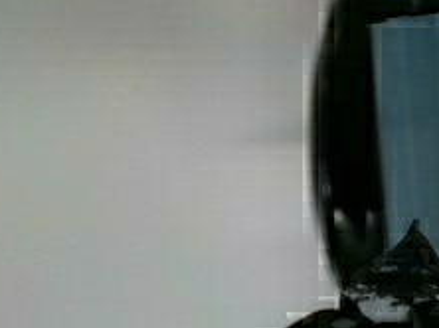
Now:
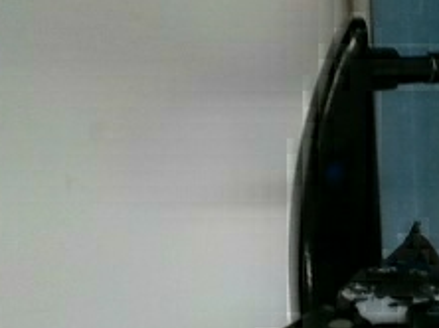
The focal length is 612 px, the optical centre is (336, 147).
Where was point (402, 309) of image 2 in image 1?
on the gripper
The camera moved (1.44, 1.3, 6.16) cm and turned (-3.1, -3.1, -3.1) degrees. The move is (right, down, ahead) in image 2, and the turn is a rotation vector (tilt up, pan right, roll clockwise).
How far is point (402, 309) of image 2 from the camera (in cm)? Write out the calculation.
Same point in image 1: it moves with the camera, so can't triangulate
Depth ≈ 11.5 cm
